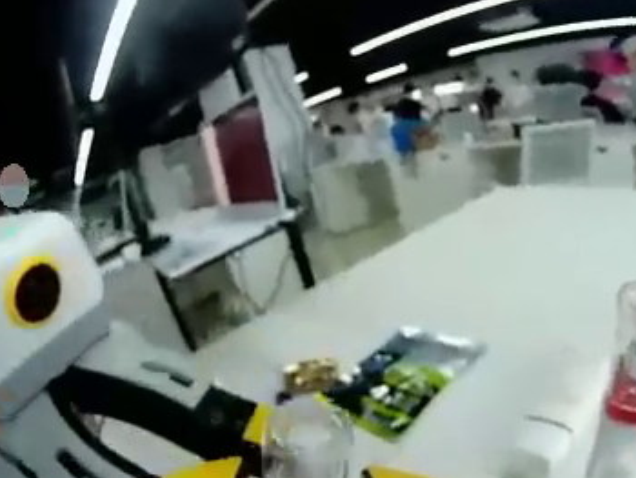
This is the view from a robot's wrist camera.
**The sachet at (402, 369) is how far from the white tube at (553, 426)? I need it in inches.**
Around 7.4in, point to point.

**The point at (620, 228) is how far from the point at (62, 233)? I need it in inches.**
Around 31.2in, point to point.

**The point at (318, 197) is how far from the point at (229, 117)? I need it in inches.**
Around 120.8in, point to point.

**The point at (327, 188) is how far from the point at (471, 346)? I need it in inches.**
Around 135.7in, point to point.

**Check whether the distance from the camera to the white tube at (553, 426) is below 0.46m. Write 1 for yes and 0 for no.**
1

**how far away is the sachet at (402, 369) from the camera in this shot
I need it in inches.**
That's 15.0in.

